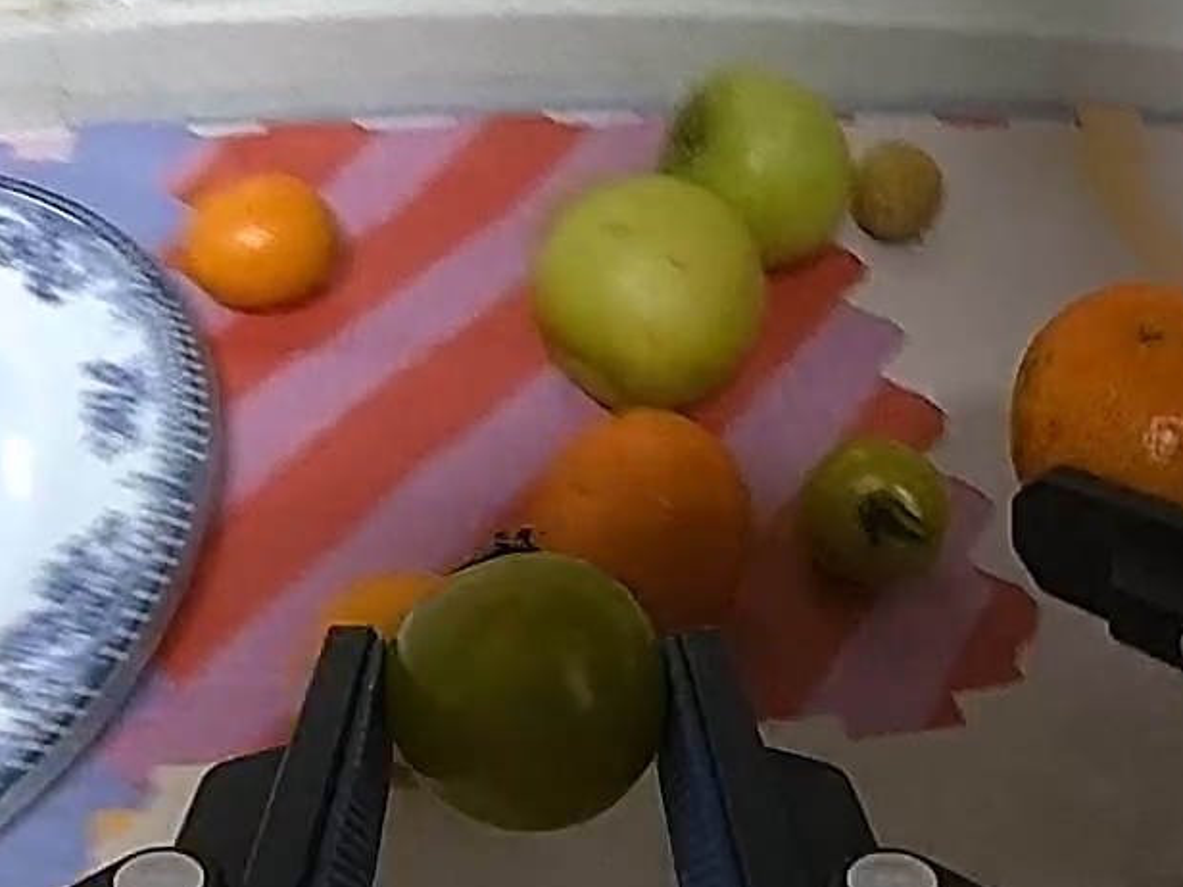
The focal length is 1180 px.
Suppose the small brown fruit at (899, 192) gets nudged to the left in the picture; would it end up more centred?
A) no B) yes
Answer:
B)
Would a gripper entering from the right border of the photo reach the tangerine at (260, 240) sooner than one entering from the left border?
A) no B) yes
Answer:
A)
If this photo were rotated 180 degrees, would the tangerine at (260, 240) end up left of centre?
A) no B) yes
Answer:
A)
